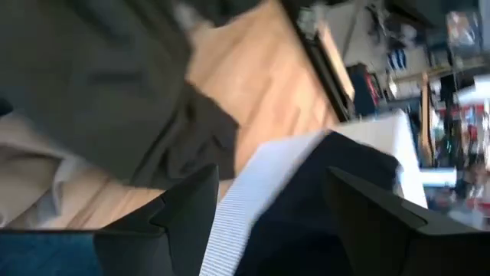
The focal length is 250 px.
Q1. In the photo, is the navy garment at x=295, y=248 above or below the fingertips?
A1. The navy garment at x=295, y=248 appears below the fingertips in the photo.

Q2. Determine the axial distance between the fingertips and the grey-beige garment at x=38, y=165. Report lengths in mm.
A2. Roughly 83 mm ahead of the tips.

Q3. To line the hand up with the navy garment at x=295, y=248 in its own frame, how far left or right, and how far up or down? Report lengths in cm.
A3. The gripper should go 3.4 cm right and 11.0 cm down.

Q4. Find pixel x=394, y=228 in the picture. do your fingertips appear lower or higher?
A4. In the picture, the fingertips appear higher than pixel x=394, y=228.

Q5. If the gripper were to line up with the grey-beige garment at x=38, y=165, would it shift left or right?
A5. Left for the grey-beige garment at x=38, y=165.

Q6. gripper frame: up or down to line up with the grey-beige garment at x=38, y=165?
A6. The gripper should go down.

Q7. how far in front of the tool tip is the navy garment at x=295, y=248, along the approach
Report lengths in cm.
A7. Approx. 7.4 cm.

